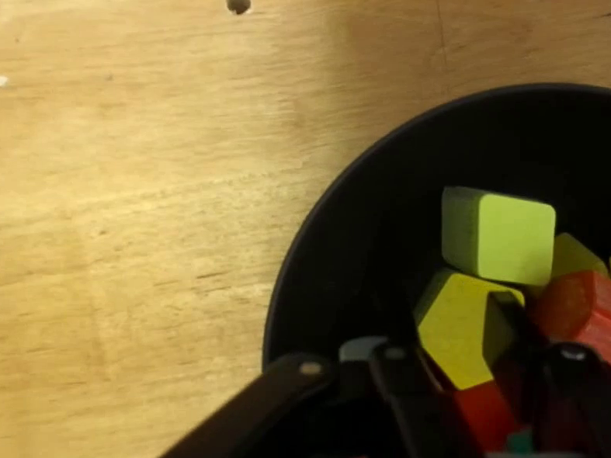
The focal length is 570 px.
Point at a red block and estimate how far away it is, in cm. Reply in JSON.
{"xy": [591, 313], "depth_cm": 17.4}
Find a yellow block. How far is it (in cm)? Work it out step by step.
Location: (450, 309)
Endpoints: (442, 370), (481, 279)
Size in pixels = sqrt((481 - 442)^2 + (370 - 279)^2) = 99 px
Real size ≈ 3.4 cm
Distance from the camera = focal length * real size / size in pixels = 570 * 3.4 / 99 = 19.6 cm
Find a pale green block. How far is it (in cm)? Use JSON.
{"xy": [498, 227], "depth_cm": 18.8}
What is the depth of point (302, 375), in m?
0.12
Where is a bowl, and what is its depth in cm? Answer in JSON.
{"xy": [585, 148], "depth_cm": 19.2}
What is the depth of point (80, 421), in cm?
24.1
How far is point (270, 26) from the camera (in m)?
0.23
